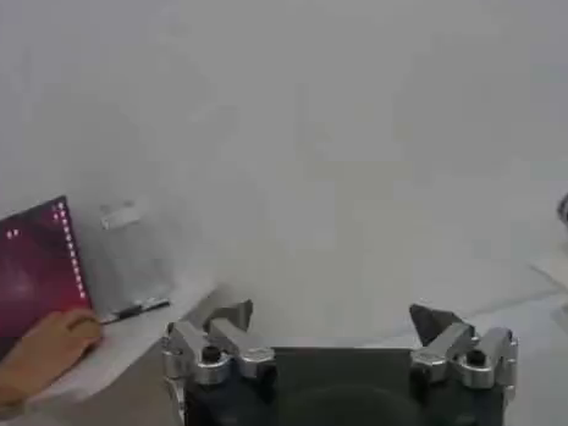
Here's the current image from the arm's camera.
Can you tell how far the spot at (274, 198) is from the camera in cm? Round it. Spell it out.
Seventy-five centimetres
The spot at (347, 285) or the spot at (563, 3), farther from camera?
The spot at (347, 285)
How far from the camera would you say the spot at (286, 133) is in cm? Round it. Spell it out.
Seventy-two centimetres
